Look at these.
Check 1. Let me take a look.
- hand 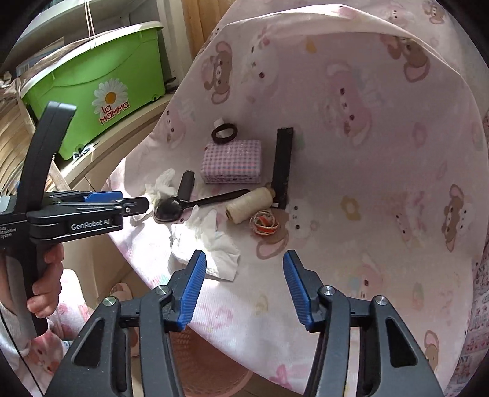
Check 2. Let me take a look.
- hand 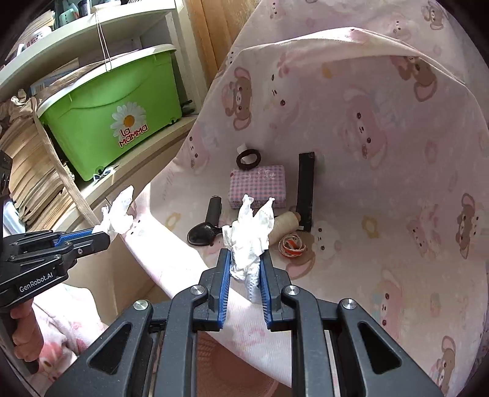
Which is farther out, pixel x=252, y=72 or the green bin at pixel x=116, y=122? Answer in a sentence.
Of pixel x=252, y=72 and the green bin at pixel x=116, y=122, the camera is farther from the green bin at pixel x=116, y=122.
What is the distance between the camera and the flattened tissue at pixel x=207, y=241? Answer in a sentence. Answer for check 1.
Looking through the camera, the flattened tissue at pixel x=207, y=241 is about 6.6 inches away.
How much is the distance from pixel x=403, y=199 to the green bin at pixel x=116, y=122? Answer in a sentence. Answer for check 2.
The segment joining pixel x=403, y=199 and the green bin at pixel x=116, y=122 has a length of 24.3 inches.
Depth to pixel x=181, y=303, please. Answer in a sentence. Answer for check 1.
The camera is separated from pixel x=181, y=303 by 2.9 inches.
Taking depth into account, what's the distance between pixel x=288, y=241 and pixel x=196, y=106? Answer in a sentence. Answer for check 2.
Measured point to point, pixel x=288, y=241 and pixel x=196, y=106 are 22.2 inches apart.
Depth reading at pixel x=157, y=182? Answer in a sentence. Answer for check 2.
The photo places pixel x=157, y=182 at a depth of 11.1 inches.
